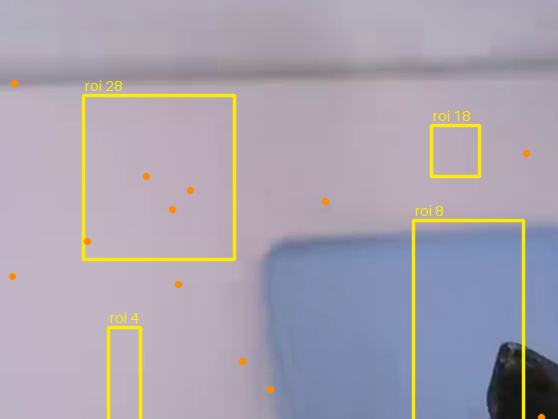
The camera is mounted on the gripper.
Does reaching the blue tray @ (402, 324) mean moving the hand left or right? Right.
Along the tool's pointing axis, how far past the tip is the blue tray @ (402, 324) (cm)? Roughly 24.2 centimeters.
